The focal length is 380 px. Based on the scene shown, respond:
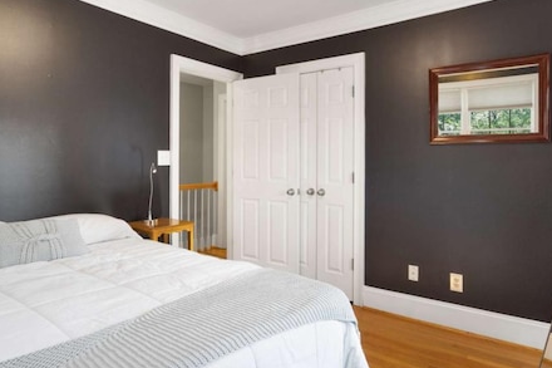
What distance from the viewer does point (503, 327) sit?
9.27ft

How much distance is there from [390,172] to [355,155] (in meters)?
0.34

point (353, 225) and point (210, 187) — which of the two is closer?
point (353, 225)

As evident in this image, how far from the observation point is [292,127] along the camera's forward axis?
3.69m

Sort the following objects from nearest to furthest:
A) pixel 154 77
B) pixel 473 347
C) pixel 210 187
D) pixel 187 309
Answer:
pixel 187 309
pixel 473 347
pixel 154 77
pixel 210 187

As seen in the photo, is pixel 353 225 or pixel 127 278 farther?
pixel 353 225

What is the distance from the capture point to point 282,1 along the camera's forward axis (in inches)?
122

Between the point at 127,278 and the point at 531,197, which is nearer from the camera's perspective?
the point at 127,278

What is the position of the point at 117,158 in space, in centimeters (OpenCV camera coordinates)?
(-128, -20, 300)

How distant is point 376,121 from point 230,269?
6.77 ft

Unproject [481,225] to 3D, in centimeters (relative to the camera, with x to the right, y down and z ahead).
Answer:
(152, 30, 291)

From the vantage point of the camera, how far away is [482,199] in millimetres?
2902

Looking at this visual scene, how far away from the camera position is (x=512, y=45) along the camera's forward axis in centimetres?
276

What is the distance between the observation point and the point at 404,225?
323 centimetres

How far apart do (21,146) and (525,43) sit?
350 centimetres

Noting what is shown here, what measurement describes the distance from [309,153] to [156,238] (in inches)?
63.4

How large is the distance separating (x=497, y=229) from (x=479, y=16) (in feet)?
5.17

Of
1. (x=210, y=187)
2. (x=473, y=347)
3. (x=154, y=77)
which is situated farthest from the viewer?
(x=210, y=187)

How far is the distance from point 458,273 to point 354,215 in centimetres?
92

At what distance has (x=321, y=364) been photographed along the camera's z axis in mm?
1444

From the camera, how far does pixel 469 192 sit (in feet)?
9.67

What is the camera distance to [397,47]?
322 centimetres

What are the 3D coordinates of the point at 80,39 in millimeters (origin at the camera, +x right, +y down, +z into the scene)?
(-1454, -1076, 2737)
